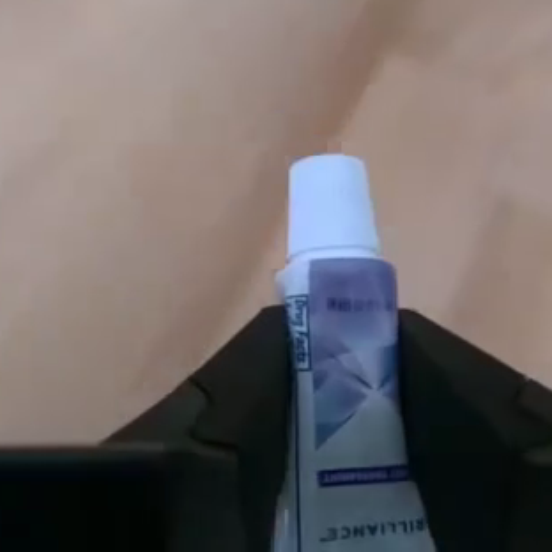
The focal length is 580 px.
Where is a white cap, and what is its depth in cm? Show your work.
Pixel: (329, 195)
Endpoints: (288, 206), (370, 203)
Apparent size = √((370 − 288)² + (206 − 203)²) = 82 px
True size ≈ 1.5 cm
Distance = focal length × true size / apparent size = 580 × 1.5 / 82 = 10.6 cm
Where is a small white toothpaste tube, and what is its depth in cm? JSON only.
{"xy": [349, 510], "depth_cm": 8.5}
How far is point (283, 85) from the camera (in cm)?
16.9
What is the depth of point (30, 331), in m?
0.133
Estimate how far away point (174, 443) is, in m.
0.060
